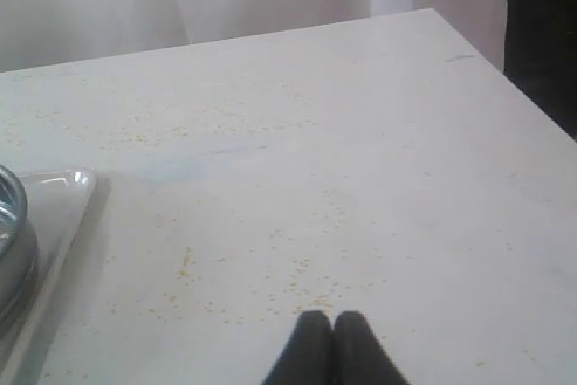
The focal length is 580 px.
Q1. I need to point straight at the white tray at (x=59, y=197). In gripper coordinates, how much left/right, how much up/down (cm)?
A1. left: 20.0, down: 7.7

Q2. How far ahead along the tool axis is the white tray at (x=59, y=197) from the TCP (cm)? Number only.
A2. 32.1

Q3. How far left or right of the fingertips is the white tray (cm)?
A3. left: 20.0

